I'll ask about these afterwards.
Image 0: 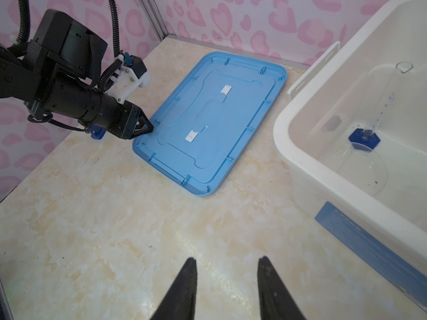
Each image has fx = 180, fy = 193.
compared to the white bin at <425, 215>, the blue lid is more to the left in this shot.
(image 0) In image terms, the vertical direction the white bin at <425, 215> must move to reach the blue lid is up.
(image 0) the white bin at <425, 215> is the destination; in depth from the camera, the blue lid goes closer
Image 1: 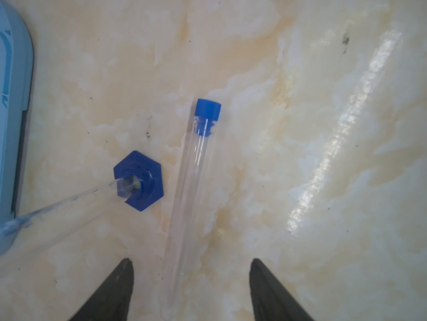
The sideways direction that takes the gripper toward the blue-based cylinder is left.
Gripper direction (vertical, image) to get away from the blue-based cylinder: down.
